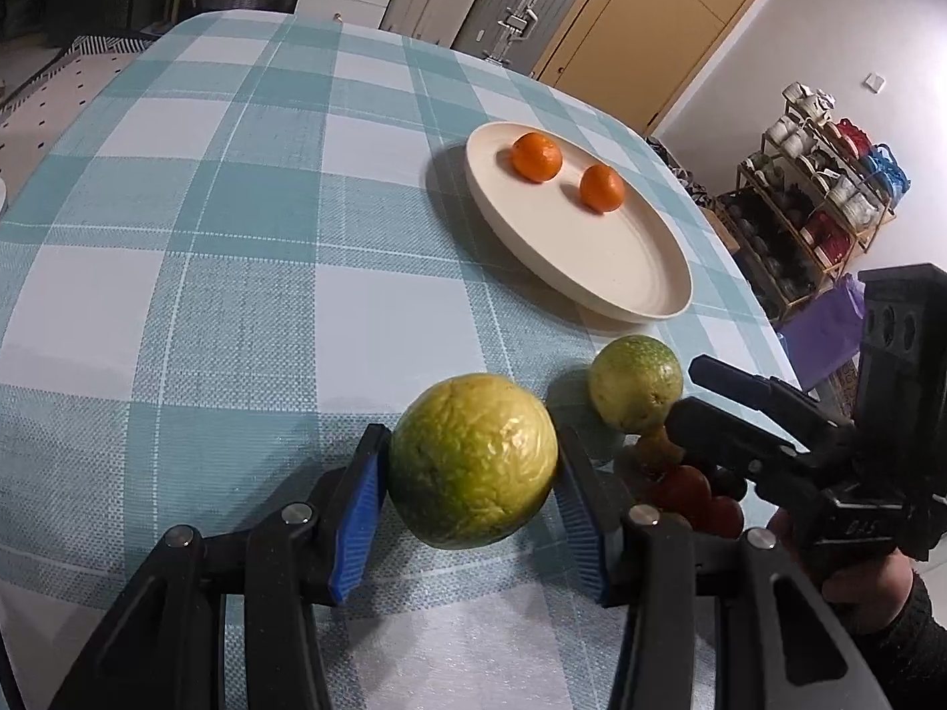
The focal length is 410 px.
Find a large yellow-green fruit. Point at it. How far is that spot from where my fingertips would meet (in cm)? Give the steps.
Where the fingertips would meet: at (470, 435), depth ≈ 13.1 cm
Large yellow-green fruit: at (473, 458), depth ≈ 9.6 cm
Ahead = object depth - fingertip depth = 9.6 - 13.1 = -3.5 cm
Right of the fingertips ≈ 0.1 cm
Down from the fingertips ≈ -0.3 cm
Distance = √(ahead² + right² + down²) = √((-3.5)² + 0.1² + (-0.3)²) = 3.5 cm
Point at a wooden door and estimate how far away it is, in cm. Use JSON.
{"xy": [655, 11], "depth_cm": 191.1}
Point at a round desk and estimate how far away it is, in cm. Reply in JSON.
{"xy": [215, 245], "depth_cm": 17.2}
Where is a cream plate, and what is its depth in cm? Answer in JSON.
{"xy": [615, 258], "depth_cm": 31.4}
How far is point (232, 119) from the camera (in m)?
0.228
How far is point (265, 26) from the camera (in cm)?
34.0
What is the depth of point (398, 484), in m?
0.104
